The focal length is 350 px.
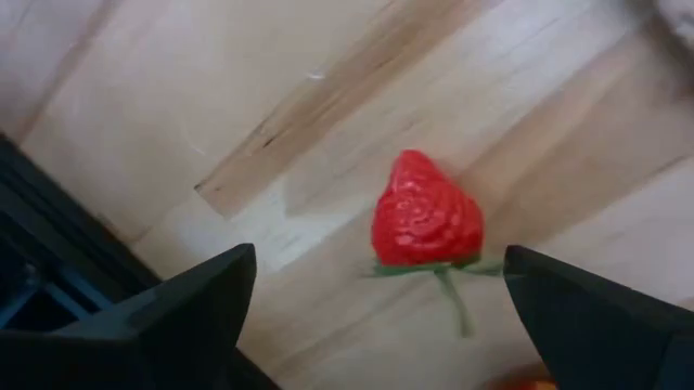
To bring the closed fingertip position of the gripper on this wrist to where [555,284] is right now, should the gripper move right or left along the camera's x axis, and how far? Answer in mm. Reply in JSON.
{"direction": "right", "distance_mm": 39}

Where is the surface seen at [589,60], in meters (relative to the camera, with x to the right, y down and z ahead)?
(0.061, -0.035, 0.088)

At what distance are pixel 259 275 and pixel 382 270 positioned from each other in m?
0.046

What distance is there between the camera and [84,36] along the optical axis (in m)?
0.106

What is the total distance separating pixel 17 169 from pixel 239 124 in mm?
83

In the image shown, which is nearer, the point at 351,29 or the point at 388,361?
the point at 351,29

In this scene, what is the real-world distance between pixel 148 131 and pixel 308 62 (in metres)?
0.060

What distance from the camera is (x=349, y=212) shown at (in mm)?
115

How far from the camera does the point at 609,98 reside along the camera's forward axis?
9.1 cm

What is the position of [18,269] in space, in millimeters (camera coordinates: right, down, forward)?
(-115, 25, 121)

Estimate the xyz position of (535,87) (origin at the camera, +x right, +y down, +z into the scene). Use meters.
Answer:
(0.049, -0.030, 0.093)

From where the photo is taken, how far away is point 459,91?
0.314 ft

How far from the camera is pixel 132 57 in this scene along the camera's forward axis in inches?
4.18

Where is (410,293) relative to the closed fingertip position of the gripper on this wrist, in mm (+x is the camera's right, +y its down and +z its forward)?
(11, 14, 15)

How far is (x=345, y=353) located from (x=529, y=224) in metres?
0.085

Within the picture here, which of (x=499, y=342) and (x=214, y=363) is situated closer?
(x=214, y=363)

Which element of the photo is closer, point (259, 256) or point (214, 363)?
point (214, 363)

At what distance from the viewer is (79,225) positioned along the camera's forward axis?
4.96 inches

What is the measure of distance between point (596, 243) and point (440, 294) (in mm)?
51

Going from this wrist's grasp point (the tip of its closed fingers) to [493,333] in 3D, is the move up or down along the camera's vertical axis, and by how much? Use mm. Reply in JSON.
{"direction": "down", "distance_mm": 29}

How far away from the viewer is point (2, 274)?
121 mm

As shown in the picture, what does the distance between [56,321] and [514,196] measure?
16.7cm

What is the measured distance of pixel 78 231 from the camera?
125 millimetres

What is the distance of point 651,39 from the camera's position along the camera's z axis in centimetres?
8.4

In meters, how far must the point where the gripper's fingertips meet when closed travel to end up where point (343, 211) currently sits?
0.020
